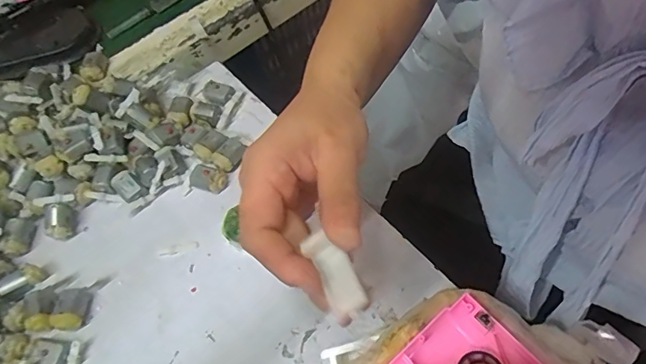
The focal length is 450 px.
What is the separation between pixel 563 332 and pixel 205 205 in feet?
0.920

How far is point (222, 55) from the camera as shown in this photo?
508 mm

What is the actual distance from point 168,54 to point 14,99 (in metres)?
0.138

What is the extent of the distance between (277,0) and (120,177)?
0.261m

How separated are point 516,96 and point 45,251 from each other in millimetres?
379

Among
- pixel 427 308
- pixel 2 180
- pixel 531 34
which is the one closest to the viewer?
pixel 531 34

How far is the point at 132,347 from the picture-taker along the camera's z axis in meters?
0.336

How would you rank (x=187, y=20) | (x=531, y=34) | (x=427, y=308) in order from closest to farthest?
(x=531, y=34)
(x=427, y=308)
(x=187, y=20)

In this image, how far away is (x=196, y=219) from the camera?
377 millimetres

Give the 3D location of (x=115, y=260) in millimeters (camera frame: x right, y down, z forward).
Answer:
(-162, 61, 371)

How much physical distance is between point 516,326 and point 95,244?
1.062 ft

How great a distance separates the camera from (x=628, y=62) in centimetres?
18.2

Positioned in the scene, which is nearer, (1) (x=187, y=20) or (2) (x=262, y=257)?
(2) (x=262, y=257)

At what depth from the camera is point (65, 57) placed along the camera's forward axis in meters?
0.486

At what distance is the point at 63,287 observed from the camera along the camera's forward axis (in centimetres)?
36.0

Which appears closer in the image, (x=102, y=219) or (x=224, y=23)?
(x=102, y=219)

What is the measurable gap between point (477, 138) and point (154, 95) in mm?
303

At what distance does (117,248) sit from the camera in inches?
14.80

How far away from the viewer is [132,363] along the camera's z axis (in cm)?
33.0

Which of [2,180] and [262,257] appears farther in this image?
[2,180]

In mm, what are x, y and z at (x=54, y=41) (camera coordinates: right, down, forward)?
(-278, -147, 488)

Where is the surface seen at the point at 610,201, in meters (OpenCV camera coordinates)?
(0.157, 0.011, 0.235)

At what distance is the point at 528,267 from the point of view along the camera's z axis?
30.4cm
